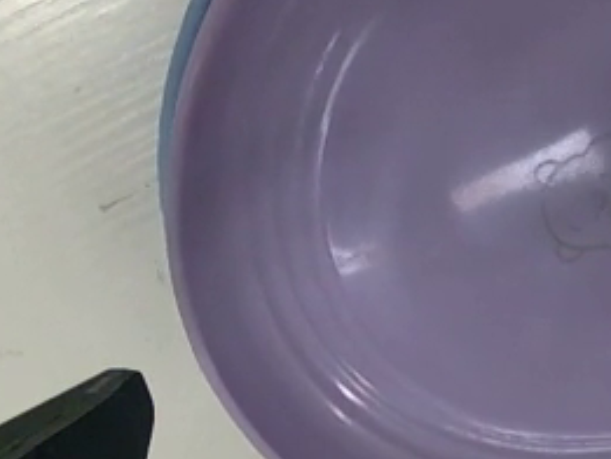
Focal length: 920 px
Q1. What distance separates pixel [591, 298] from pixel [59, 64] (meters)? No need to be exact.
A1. 0.14 meters

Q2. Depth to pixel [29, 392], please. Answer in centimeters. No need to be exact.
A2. 29 centimeters

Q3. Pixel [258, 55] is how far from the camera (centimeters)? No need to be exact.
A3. 19 centimeters

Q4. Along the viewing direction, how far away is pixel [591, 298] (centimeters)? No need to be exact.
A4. 22 centimeters

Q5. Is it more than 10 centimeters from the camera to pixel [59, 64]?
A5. Yes

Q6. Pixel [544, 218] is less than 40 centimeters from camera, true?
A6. Yes

